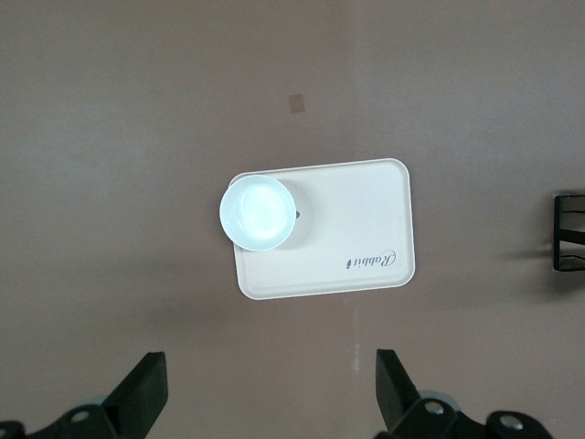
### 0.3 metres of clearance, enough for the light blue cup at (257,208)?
yes

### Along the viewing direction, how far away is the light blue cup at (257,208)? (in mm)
586 millimetres

